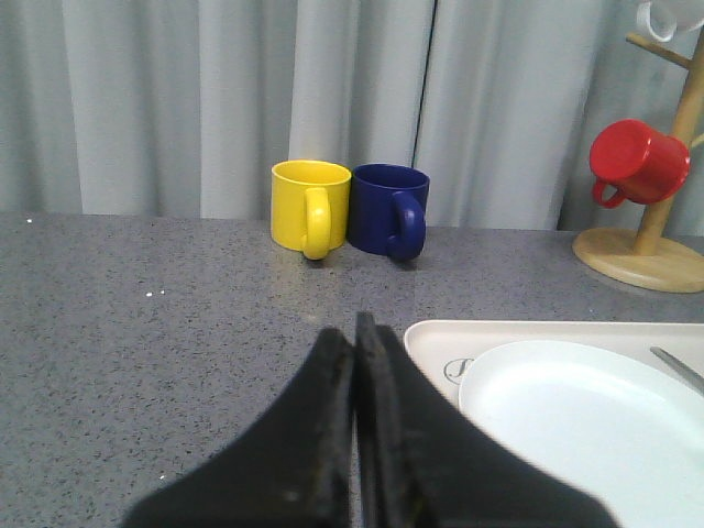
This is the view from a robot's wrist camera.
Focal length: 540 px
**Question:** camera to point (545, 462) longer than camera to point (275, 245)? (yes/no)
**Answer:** No

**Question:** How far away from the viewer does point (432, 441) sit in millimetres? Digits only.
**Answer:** 72

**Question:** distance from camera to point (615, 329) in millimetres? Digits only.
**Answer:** 489

